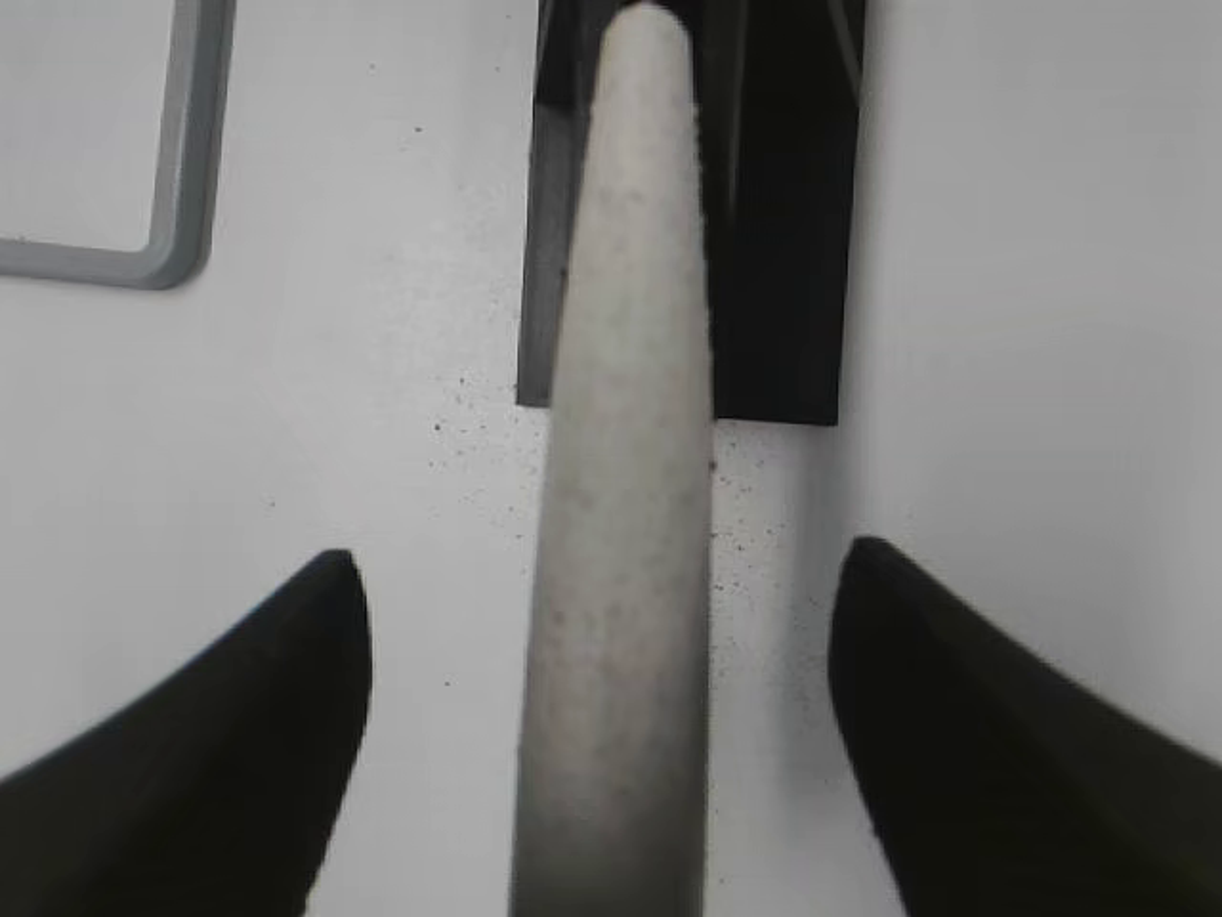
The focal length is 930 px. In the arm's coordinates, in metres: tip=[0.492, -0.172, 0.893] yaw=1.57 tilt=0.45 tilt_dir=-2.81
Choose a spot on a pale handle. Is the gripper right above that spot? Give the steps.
Pale handle: pixel (621, 497)
Going straight down, the gripper lands at: (605, 619)
Error right in the image ≈ 0.006 m
Error up in the image ≈ 0.019 m
Image right, in the arm's axes = (cos(yaw), sin(yaw)) = (cos(1.57), sin(1.57)) = (0.001, 1.000)
Image up, in the arm's axes = (-sin(yaw), cos(yaw)) = (-1.000, 0.001)
Move = error right × image right + error up × image up = 0.006 × (0.001, 1.000) + 0.019 × (-1.000, 0.001) = (-0.019, 0.006) m
New position = tip + move = (0.492, -0.172) + (-0.019, 0.006) = (0.473, -0.166) m
Length of the move = √((-0.019)² + 0.006²) = 0.01992 m
Lined up (within 0.02 m)? 0.01992 < 0.02, so yes
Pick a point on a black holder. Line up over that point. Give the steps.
Black holder: pixel (774, 213)
Going straight down, the gripper lands at: (605, 619)
Error right in the image ≈ 0.026 m
Error up in the image ≈ 0.075 m
Image right, in the arm's axes = (cos(yaw), sin(yaw)) = (cos(1.57), sin(1.57)) = (0.001, 1.000)
Image up, in the arm's axes = (-sin(yaw), cos(yaw)) = (-1.000, 0.001)
Move = error right × image right + error up × image up = 0.026 × (0.001, 1.000) + 0.075 × (-1.000, 0.001) = (-0.075, 0.026) m
New position = tip + move = (0.492, -0.172) + (-0.075, 0.026) = (0.417, -0.146) m
Length of the move = √((-0.075)² + 0.026²) = 0.079 m
Lined up before moving (within 0.02 m)? 0.079 ≥ 0.02, so no
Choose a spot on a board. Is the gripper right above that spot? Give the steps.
Board: pixel (174, 237)
Going straight down, the gripper lands at: (605, 619)
Error right in the image ≈ -0.123 m
Error up in the image ≈ 0.072 m
Image right, in the arm's axes = (cos(yaw), sin(yaw)) = (cos(1.57), sin(1.57)) = (0.001, 1.000)
Image up, in the arm's axes = (-sin(yaw), cos(yaw)) = (-1.000, 0.001)
Move = error right × image right + error up × image up = -0.123 × (0.001, 1.000) + 0.072 × (-1.000, 0.001) = (-0.072, -0.123) m
New position = tip + move = (0.492, -0.172) + (-0.072, -0.123) = (0.420, -0.295) m
Length of the move = √((-0.072)² + (-0.123)²) = 0.143 m
Lined up (within 0.02 m)? 0.143 ≥ 0.02, so no
